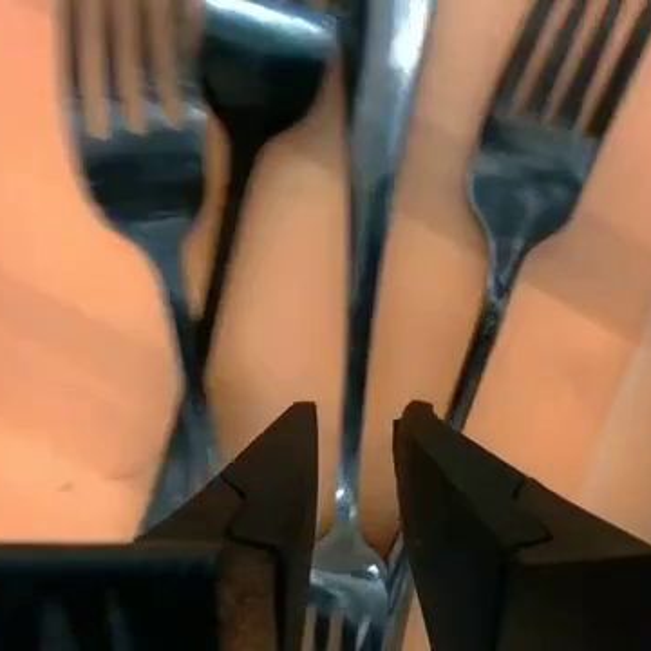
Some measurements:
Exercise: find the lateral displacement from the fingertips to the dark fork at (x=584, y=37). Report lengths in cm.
5.0 cm to the right
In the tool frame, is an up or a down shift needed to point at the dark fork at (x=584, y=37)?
up
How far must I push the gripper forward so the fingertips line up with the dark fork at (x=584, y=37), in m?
0.042 m
